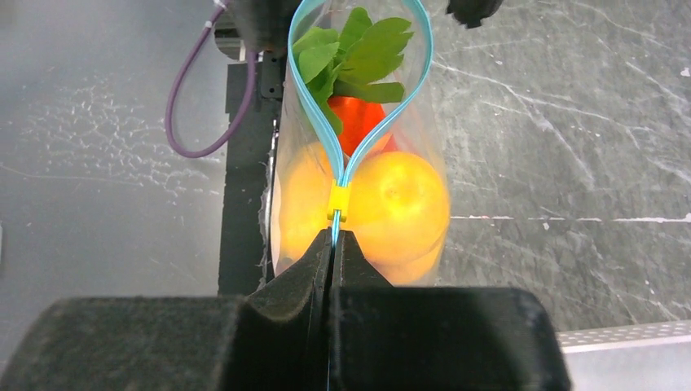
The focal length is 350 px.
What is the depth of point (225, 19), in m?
0.45
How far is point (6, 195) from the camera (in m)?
0.43
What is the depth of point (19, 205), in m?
0.43
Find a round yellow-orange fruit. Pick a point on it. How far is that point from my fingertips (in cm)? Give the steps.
Where the fingertips would meet: pixel (338, 238), depth ≈ 14.9 cm
Round yellow-orange fruit: pixel (399, 208), depth ≈ 20.9 cm
Ahead = object depth - fingertip depth = 20.9 - 14.9 = 6.0 cm
Right of the fingertips ≈ 3.4 cm
Down from the fingertips ≈ -1.0 cm
Distance = √(ahead² + right² + down²) = √(6.0² + 3.4² + (-1.0)²) = 7.0 cm
